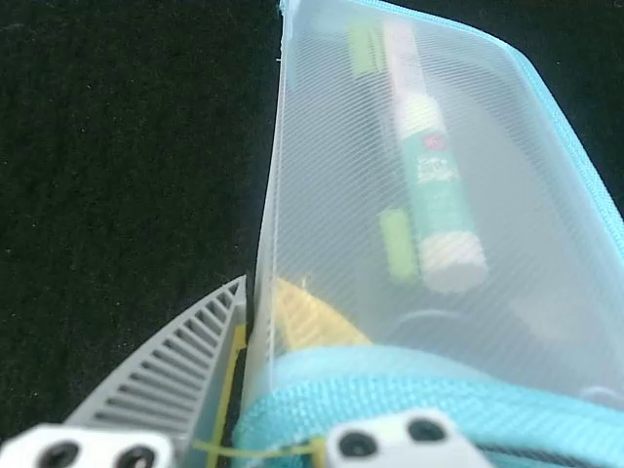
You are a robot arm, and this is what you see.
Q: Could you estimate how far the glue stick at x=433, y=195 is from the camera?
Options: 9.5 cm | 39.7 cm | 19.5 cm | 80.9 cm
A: 19.5 cm
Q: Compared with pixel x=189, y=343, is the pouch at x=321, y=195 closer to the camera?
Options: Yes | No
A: No
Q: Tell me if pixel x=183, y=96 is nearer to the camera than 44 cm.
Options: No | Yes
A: Yes
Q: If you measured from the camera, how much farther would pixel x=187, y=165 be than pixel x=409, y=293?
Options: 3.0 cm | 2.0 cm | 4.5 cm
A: 4.5 cm
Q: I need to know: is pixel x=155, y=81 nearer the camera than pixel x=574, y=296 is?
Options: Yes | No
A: No
